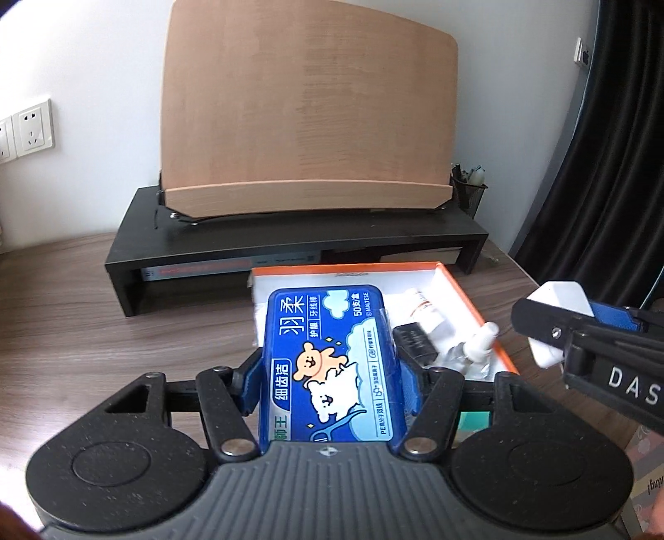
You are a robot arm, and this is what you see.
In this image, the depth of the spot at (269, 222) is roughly 34cm.
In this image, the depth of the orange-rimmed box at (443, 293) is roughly 36cm.
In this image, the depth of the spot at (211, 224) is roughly 32cm.
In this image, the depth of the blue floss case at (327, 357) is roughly 12cm.
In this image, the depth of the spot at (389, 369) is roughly 12cm.
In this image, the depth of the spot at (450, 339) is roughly 34cm.
